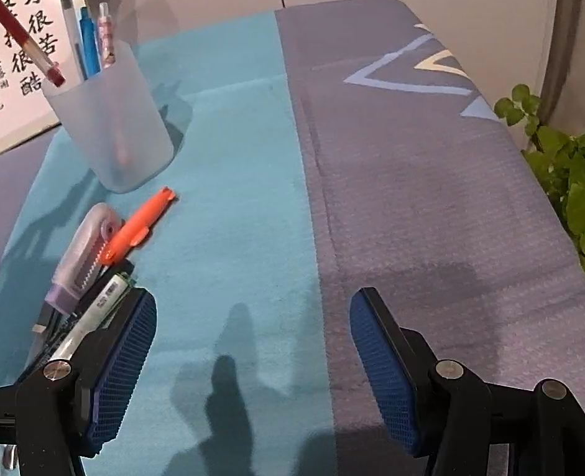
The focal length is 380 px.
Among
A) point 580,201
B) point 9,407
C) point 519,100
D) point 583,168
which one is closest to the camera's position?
point 9,407

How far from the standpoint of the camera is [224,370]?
7.01 inches

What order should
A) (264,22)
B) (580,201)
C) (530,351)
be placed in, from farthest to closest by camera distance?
(264,22), (580,201), (530,351)

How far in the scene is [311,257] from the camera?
0.211 meters

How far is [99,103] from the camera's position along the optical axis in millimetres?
212

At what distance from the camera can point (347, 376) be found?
6.58 inches

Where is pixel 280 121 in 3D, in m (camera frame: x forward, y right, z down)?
(0.288, -0.009, -0.090)

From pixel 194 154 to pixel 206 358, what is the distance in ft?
0.535

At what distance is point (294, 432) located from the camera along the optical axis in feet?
0.509

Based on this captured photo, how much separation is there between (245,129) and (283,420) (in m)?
0.214

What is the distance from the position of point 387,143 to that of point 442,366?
7.85 inches

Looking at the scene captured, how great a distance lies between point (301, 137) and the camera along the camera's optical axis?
0.272 meters

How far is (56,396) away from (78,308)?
0.158 m

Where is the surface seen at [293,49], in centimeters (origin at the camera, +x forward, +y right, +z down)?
(35.8, 0.4, -19.1)

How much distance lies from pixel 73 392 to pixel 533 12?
824 millimetres

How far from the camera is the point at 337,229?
8.63 inches

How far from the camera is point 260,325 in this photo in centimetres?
19.1

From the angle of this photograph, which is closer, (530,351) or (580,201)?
(530,351)

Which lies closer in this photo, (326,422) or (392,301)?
(326,422)

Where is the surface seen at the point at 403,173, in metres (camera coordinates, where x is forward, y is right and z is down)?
(0.235, 0.072, -0.039)

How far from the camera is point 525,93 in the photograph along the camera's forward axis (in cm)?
46.9

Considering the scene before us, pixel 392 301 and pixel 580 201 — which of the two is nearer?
pixel 392 301

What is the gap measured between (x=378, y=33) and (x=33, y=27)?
0.379 meters
